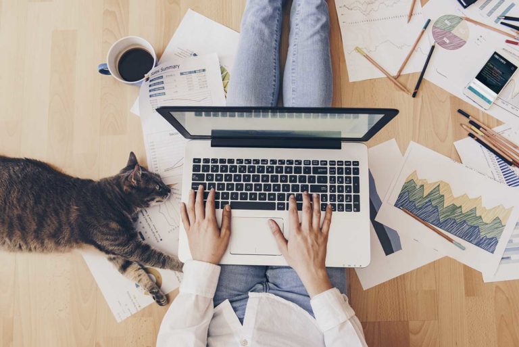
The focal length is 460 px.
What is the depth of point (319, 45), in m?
1.022
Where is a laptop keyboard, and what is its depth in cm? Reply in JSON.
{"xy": [278, 182], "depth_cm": 89.5}
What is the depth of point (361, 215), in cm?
88.5
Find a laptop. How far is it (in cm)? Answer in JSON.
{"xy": [280, 171], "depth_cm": 89.7}
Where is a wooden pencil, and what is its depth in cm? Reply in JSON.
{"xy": [434, 230], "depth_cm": 101.2}
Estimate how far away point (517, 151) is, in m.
1.027
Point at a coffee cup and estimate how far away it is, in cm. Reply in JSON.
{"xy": [129, 60], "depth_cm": 105.4}
